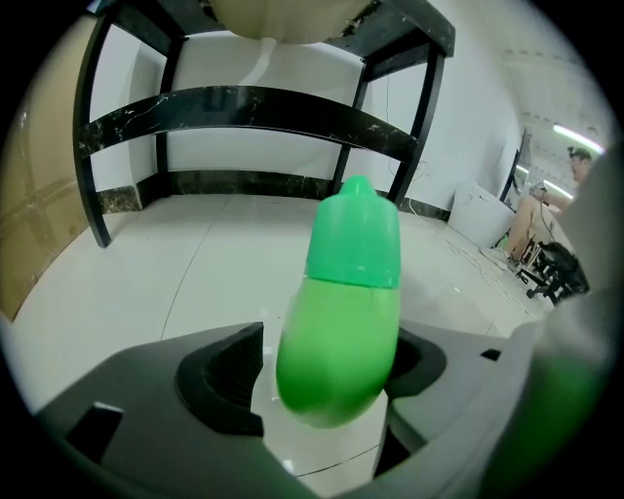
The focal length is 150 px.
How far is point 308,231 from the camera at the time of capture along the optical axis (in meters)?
0.501

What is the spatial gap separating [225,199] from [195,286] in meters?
0.518

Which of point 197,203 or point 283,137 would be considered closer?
point 197,203

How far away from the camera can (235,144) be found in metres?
0.567

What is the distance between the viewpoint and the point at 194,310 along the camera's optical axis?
0.202 metres

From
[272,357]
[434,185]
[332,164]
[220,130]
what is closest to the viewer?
[272,357]

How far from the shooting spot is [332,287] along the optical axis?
6.9cm

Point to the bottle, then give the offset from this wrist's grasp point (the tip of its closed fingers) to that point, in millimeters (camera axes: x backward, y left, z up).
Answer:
[341, 313], offset (46, -5, 22)

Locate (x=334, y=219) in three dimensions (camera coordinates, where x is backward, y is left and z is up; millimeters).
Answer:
(-73, -10, 14)

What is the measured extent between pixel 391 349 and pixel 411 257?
1.747ft

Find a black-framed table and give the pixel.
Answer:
(254,108)

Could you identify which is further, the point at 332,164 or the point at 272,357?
the point at 332,164

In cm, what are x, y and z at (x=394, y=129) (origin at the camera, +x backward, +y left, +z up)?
(-27.4, -19.3, 28.6)

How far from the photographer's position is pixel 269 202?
0.674 metres

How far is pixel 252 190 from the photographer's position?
712 mm

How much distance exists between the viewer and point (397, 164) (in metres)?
0.831

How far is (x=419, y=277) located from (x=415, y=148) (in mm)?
380

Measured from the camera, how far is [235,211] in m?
0.535

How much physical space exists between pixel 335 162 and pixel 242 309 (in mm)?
814
